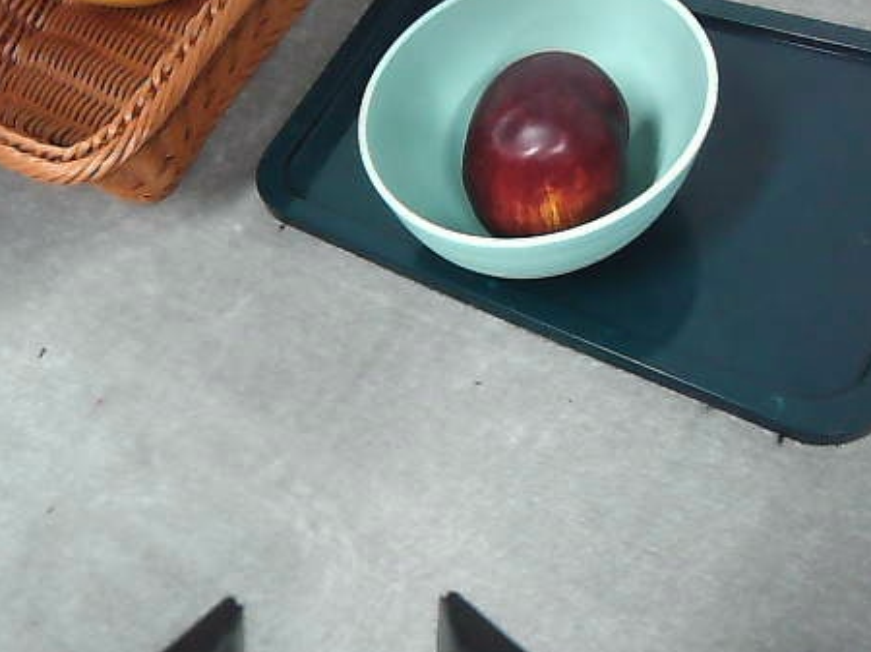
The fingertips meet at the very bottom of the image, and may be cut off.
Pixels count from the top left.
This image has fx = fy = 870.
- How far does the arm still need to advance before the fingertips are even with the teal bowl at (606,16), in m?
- Looking down the gripper's axis, the fingertips are behind the teal bowl at (606,16) by 0.244 m.
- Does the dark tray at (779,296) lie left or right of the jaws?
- The dark tray at (779,296) is positioned to the gripper's right.
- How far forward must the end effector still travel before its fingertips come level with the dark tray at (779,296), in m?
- The gripper's remaining advance to be level with the dark tray at (779,296) is 0.196 m.
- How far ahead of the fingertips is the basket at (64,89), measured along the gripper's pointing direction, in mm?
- In the pointing direction, the distance still to close between the jaws and the basket at (64,89) is 370 mm.
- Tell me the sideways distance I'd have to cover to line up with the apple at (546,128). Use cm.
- The off-center distance of the apple at (546,128) from the gripper centerline is 7.0 cm right.
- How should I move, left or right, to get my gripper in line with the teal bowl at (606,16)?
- From the hand's current position, the teal bowl at (606,16) is to the right.
